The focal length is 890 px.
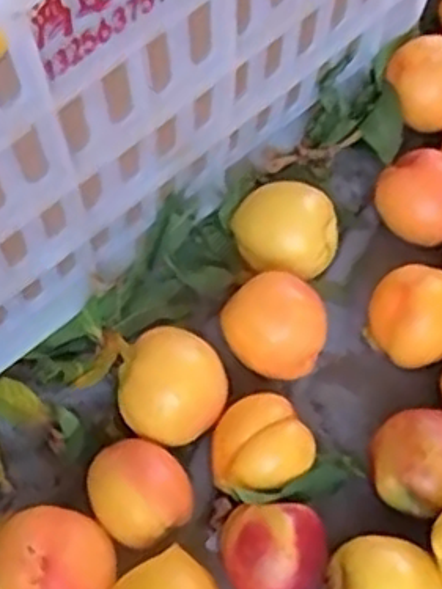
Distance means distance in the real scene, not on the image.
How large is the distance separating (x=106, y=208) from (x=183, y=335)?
0.284 ft

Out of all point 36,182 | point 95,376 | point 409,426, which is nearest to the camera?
point 36,182

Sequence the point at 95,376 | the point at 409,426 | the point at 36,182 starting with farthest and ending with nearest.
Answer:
the point at 95,376 > the point at 409,426 > the point at 36,182

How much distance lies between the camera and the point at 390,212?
58.6 cm

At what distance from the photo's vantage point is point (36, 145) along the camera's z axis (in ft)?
1.361

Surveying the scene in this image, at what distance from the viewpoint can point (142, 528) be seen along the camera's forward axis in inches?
19.16

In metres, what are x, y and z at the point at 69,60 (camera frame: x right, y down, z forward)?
(-0.067, -0.104, 0.393)

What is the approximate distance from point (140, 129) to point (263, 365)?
0.513 feet

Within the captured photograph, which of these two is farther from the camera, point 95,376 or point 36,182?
point 95,376

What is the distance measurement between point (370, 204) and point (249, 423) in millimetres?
178

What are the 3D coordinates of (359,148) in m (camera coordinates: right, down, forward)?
(0.094, -0.100, 0.630)

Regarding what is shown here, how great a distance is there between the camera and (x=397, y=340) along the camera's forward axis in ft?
1.779

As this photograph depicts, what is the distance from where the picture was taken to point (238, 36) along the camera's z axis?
18.72 inches

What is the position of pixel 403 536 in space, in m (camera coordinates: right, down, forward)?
(0.098, 0.132, 0.498)

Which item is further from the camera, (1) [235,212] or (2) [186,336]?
(1) [235,212]

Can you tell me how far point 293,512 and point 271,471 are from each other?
0.033 metres

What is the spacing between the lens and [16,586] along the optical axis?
0.463m

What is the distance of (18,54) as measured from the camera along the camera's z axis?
36.2 centimetres

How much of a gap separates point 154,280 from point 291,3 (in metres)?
0.193

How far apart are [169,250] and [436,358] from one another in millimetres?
179

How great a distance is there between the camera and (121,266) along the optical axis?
1.903 ft

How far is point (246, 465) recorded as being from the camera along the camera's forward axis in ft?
1.680

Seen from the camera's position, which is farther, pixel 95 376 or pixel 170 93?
pixel 95 376
